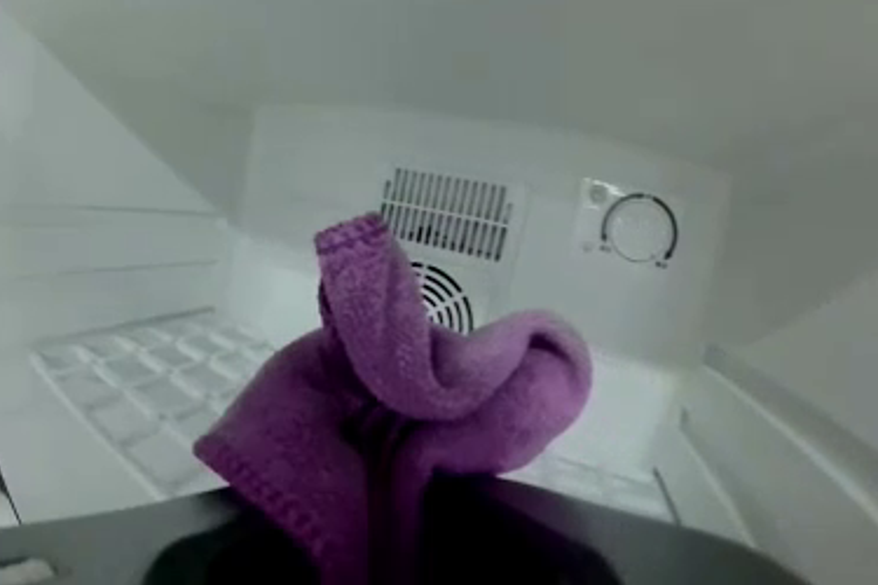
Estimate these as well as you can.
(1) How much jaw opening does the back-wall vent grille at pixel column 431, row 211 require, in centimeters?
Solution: 4.8
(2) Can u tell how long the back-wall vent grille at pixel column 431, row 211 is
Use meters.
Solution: 0.084
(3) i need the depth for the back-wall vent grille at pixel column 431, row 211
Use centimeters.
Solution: 22.1
